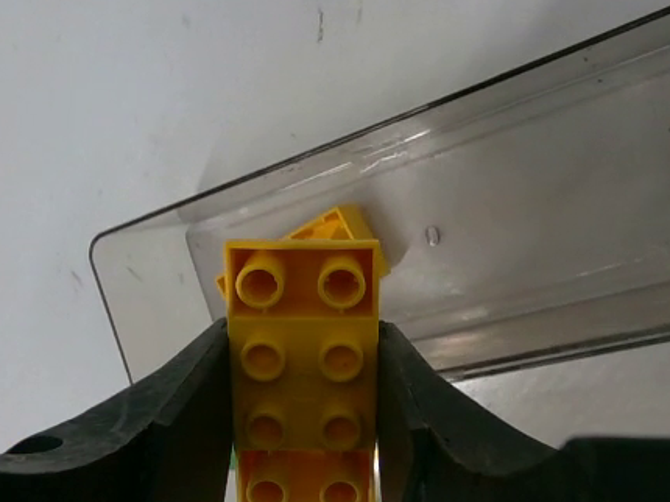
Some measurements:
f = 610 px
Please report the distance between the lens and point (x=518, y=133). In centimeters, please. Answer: ~22.1 centimeters
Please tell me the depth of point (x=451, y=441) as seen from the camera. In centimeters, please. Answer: ~7.8 centimeters
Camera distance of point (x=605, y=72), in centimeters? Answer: ~20.8 centimeters
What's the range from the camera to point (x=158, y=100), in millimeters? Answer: ~281 millimeters
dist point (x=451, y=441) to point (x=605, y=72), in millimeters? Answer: ~173 millimeters
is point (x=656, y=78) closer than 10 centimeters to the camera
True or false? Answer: false
